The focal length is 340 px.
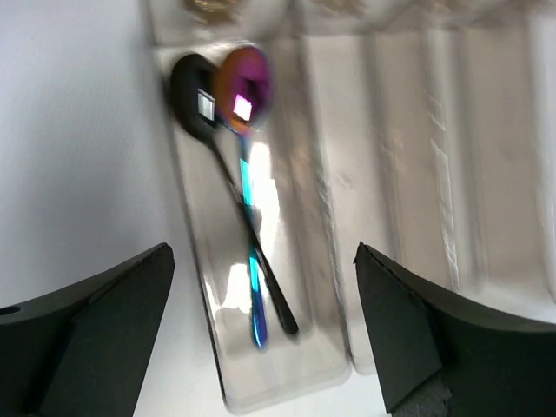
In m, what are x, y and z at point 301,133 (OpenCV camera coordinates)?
(0.017, -0.058, 0.246)

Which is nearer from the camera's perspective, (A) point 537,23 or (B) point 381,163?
(B) point 381,163

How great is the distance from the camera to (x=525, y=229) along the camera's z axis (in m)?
0.30

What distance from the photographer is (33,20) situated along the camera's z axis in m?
0.20

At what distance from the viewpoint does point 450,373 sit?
0.223 ft

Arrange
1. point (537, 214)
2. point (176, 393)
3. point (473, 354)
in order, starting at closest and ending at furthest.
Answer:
point (473, 354) → point (176, 393) → point (537, 214)

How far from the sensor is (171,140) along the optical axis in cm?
22.8

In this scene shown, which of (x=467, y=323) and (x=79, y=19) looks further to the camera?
(x=79, y=19)

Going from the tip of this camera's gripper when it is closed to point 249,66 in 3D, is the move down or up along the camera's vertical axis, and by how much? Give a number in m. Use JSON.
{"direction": "up", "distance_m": 0.105}

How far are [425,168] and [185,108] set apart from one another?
18.8 centimetres

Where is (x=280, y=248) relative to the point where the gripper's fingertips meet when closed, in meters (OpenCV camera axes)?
(0.008, 0.009, 0.101)

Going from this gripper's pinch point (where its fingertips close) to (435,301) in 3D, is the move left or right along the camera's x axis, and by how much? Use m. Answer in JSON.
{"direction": "right", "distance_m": 0.046}

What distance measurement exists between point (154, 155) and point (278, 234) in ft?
0.33

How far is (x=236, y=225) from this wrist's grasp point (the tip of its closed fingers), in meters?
0.10

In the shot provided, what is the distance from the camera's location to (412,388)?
0.286 ft

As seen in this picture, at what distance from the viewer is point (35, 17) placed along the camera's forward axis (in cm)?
20.5

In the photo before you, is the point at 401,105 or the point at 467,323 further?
the point at 401,105

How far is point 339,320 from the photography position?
0.871 feet

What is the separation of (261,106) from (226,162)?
0.151 feet

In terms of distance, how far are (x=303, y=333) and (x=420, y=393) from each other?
0.18 m

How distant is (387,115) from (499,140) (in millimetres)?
106

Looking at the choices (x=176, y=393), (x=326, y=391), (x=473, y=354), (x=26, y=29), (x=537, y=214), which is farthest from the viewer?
(x=537, y=214)

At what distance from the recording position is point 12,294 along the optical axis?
0.702 feet

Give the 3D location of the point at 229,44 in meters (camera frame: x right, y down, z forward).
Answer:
(-0.033, -0.114, 0.229)

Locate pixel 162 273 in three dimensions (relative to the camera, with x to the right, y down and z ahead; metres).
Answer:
(-0.046, 0.023, 0.133)

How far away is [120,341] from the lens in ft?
0.33

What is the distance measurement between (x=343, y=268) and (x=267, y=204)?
7.8 centimetres
